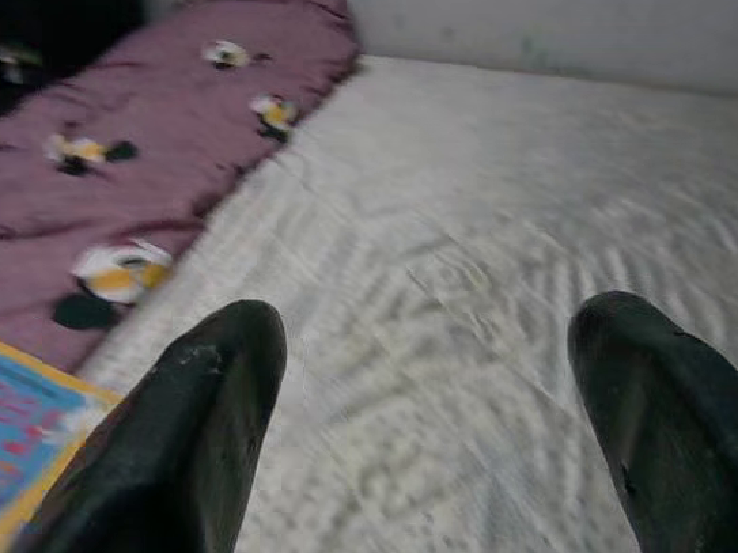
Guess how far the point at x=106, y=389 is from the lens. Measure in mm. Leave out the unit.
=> 480
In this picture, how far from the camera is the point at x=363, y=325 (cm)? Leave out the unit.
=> 55.0
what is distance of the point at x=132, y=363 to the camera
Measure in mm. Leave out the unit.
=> 510
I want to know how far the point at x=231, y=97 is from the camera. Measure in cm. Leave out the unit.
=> 95.7
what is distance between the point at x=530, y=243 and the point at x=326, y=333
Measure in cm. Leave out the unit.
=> 29.3
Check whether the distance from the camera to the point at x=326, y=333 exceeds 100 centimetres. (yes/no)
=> No.
